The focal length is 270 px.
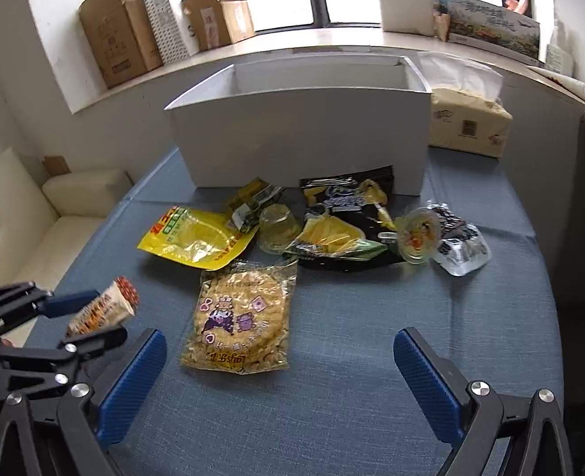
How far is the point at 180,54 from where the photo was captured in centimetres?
68.6

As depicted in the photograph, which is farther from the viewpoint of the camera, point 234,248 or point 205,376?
point 234,248

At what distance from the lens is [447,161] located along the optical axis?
32.6cm

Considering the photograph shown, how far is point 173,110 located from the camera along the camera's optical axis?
0.881 ft

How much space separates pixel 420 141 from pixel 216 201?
0.241 meters

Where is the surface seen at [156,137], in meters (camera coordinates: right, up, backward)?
(-0.364, 0.280, -0.645)

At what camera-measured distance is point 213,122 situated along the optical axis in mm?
273

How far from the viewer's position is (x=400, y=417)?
0.470 feet

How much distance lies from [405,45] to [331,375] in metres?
0.534

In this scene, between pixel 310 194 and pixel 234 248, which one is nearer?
pixel 234 248

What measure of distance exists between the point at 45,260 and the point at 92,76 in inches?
28.29

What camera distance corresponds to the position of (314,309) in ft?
0.692

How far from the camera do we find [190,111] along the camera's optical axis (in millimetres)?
266

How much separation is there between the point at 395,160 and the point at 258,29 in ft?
3.185

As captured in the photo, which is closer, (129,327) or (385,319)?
(385,319)

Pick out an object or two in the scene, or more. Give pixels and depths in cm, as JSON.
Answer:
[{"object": "yellow bag", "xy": [193, 235], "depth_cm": 26.2}, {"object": "jelly cup", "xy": [278, 223], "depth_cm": 24.4}, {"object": "silver packet", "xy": [460, 243], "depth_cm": 21.2}, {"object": "table", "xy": [327, 412], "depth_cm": 15.5}, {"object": "tissue pack", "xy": [467, 126], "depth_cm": 30.7}, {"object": "white open box", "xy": [305, 140], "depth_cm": 26.8}]

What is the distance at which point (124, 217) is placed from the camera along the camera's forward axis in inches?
13.39

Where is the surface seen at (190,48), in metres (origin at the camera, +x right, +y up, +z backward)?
(-0.317, 0.617, -0.685)
